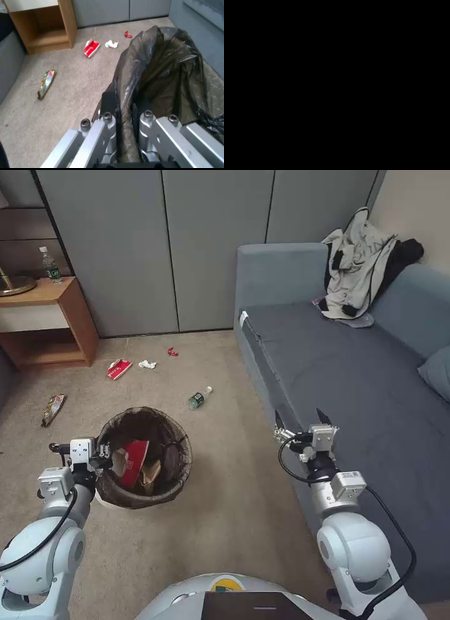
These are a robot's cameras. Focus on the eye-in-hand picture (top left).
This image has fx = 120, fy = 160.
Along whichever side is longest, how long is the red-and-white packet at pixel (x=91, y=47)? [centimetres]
14.9
